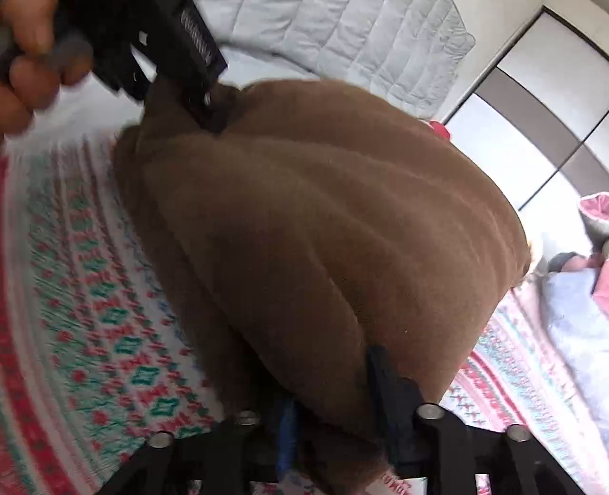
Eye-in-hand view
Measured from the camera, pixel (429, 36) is 879 mm away.
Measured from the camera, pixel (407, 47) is 864 mm away.
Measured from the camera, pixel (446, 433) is 56 mm away.
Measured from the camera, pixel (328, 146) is 193 mm away.
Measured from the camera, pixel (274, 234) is 124 mm away.
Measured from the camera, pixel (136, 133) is 198 mm away.
